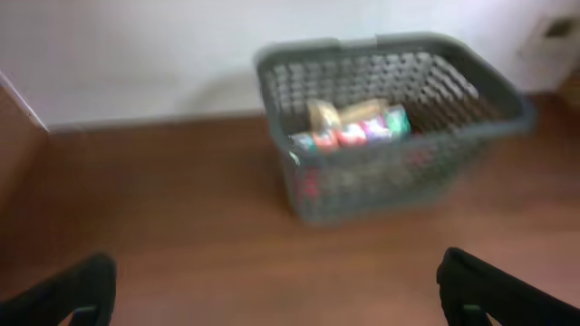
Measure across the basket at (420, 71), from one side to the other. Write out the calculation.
True size: about 36.1 cm
Opposite edges: (382, 37), (420, 201)
Size in pixels = sqrt((420 - 382)^2 + (201 - 37)^2) = 168 px
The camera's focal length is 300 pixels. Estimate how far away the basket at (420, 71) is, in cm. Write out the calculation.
Depth = focal length * true size / size in pixels = 300 * 36.1 / 168 = 64.5 cm
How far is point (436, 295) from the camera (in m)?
0.542
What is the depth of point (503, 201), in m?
0.684
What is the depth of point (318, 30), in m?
0.723
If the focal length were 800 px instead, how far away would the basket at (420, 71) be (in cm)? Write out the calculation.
Depth = focal length * true size / size in pixels = 800 * 36.1 / 168 = 171.9 cm
